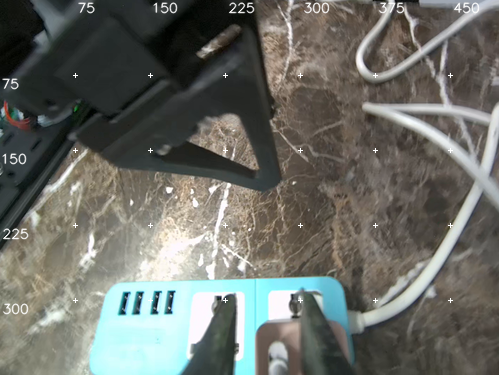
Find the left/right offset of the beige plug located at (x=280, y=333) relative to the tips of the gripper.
Right 7 mm

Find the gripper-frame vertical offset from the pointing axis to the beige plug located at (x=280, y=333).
Down 18 mm

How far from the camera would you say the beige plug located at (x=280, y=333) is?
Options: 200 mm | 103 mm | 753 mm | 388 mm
103 mm

